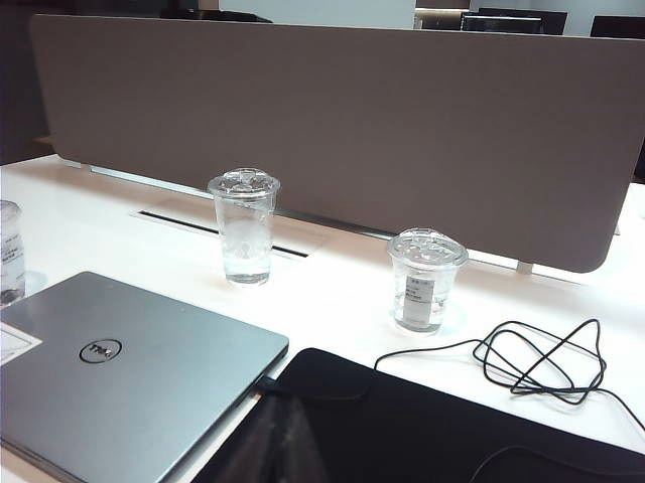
After an up-down flip of the picture, where would the cup at (428, 259) sit relative to the laptop at (131, 371): right or left?
Answer:
right
Pushing the laptop at (131, 371) leftward: does that bring it nearer the image centre?
Answer:
no
Scanning the photo from top to bottom, do you reach the cup at (428, 259) after the laptop at (131, 371)?
Answer:
no
